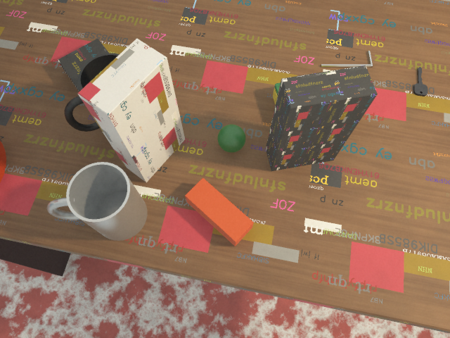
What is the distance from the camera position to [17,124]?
1.809ft

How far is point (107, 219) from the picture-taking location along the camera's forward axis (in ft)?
1.299

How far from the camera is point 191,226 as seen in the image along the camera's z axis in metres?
0.491

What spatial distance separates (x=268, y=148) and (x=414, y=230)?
0.726 feet

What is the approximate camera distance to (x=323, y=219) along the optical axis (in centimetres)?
49.5

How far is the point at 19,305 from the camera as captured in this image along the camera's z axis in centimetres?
130.9

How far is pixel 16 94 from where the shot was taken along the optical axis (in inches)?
22.53

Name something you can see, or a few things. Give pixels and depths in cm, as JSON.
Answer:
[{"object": "ball", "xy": [231, 138], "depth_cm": 50.0}, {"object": "hex key", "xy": [351, 65], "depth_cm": 58.8}]

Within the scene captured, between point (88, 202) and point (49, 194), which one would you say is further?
point (49, 194)

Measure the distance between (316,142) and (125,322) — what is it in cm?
110.7

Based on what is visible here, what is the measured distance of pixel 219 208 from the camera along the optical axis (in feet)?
1.543

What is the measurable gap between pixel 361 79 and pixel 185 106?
272mm

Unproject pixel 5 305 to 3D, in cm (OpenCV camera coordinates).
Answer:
(-78.4, 48.5, 130.9)

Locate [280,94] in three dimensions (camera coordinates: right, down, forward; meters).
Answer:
(0.060, -0.080, 0.395)

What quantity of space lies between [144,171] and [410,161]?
0.375 m

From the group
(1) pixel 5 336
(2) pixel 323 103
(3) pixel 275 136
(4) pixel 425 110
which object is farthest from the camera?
(1) pixel 5 336

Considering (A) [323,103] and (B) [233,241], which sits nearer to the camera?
(A) [323,103]

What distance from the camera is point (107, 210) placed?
496 millimetres
